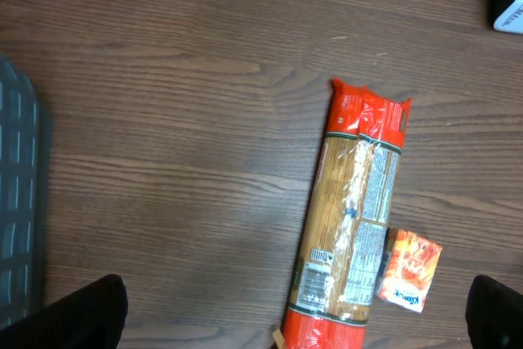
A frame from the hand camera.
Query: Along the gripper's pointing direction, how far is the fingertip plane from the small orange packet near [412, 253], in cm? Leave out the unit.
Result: 19.5
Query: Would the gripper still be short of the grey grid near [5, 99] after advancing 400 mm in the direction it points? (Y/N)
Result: N
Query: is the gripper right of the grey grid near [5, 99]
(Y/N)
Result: Y
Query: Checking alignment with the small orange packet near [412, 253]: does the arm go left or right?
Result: right
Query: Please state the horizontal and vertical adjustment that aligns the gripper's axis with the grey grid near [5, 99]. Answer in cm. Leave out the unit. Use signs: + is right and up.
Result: -22.0, 2.0
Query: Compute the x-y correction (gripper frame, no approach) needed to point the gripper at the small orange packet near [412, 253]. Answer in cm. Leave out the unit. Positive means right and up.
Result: 12.5, -14.3
